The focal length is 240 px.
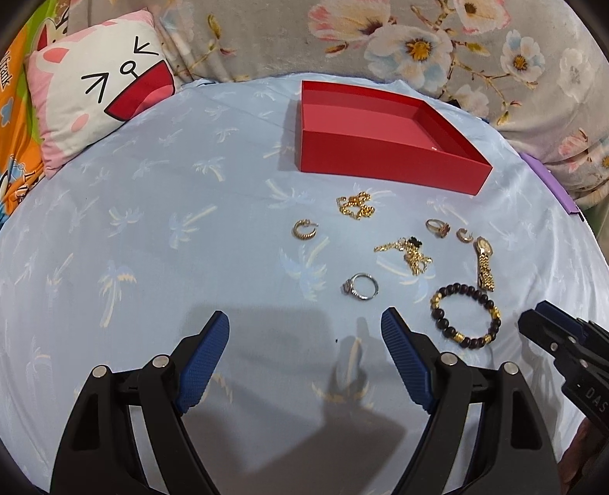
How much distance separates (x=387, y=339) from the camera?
0.105 metres

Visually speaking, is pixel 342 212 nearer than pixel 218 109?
Yes

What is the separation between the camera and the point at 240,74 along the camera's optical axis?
46.4cm

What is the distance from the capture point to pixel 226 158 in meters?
0.251

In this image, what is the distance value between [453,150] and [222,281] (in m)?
0.365

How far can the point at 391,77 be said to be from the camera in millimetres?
453

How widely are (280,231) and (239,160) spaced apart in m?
0.120

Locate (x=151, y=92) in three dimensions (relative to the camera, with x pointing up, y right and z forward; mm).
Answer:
(326, -321, 343)

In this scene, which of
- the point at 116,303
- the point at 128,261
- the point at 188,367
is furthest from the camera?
the point at 128,261

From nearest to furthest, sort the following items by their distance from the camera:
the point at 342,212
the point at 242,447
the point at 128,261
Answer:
the point at 242,447 < the point at 128,261 < the point at 342,212

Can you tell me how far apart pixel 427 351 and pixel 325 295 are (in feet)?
0.277

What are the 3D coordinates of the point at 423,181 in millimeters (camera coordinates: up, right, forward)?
(76, 138, 245)

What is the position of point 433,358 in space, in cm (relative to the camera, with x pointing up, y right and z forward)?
(-4.1, 4.8, 7.2)

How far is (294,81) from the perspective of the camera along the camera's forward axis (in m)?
0.430

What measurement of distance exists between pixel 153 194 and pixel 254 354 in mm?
188

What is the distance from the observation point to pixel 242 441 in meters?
0.092

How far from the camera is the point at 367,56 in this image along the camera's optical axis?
41.5 centimetres

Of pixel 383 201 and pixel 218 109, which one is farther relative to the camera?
pixel 218 109

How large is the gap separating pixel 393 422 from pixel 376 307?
0.249ft

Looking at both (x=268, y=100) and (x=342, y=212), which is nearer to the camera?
(x=342, y=212)

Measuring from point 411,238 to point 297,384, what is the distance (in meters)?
0.146

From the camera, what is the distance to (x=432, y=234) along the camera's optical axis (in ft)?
0.654

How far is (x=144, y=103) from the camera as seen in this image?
34.3 cm
